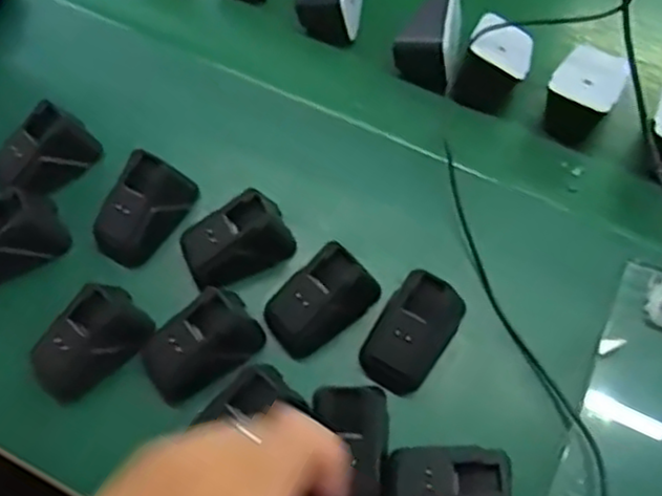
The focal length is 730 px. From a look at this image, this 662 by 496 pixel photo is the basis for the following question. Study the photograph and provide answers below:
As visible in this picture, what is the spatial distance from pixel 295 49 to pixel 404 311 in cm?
25.0

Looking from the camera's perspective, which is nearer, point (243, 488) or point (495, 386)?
point (243, 488)

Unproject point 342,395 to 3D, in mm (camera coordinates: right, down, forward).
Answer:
(6, 82, 407)

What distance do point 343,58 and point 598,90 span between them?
0.189 metres

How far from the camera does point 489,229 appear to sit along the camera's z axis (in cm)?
47.1

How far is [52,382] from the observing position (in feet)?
1.422

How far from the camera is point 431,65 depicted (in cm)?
51.9

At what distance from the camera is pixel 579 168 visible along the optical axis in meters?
0.511

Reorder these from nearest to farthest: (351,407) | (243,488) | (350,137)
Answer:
(243,488), (351,407), (350,137)

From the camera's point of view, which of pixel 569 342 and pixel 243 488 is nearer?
pixel 243 488

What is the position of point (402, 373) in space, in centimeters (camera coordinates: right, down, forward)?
(4.2, 7.3, 42.7)

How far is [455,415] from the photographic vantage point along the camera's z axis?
1.438 feet

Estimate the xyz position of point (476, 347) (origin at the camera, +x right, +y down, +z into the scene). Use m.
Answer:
(0.090, 0.061, 0.450)

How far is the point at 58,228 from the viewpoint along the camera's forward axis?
471 mm

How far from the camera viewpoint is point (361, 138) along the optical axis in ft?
1.738

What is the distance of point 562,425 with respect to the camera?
42.9 cm

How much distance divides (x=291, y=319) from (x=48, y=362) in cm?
14.4

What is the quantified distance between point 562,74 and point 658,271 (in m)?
0.147

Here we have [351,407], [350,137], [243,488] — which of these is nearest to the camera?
[243,488]

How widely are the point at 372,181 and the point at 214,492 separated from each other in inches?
11.62

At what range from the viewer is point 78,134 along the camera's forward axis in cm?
49.5

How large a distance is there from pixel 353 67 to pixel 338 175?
91mm
